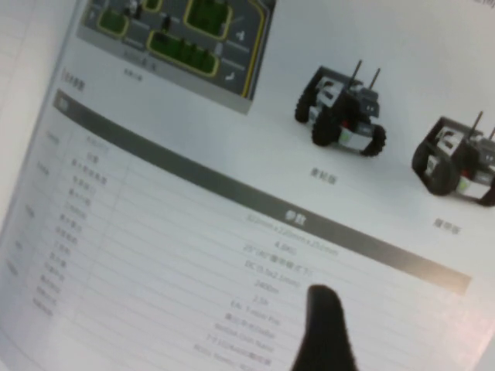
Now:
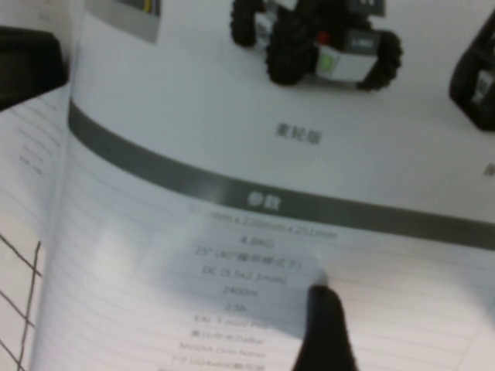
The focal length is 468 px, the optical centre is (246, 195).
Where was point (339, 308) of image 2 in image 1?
on the gripper
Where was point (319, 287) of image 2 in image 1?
on the gripper
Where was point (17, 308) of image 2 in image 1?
out of view
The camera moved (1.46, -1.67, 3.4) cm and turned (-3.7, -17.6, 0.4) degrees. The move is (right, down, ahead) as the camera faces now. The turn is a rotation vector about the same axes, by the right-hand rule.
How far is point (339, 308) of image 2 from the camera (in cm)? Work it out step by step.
Match in image 1: it moves with the camera, so can't triangulate
Depth by eye ≈ 10.2 cm
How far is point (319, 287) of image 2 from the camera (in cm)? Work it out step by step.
Match in image 1: it moves with the camera, so can't triangulate
Depth by eye ≈ 11.1 cm
